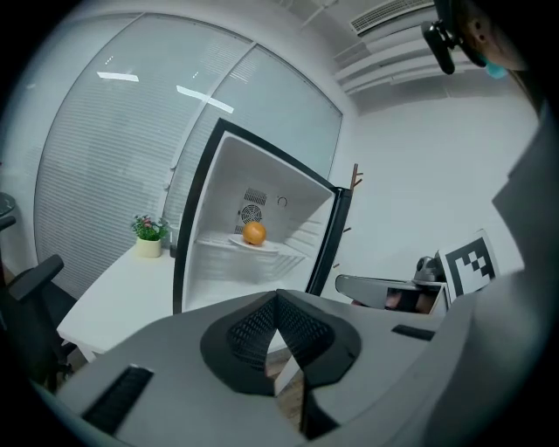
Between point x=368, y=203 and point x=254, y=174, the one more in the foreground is point x=254, y=174.
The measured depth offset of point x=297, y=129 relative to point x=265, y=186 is 34.5 centimeters.
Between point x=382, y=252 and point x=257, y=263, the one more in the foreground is point x=257, y=263.
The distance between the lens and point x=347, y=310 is 6.7 centimeters.
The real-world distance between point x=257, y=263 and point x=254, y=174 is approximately 36.7 centimeters.
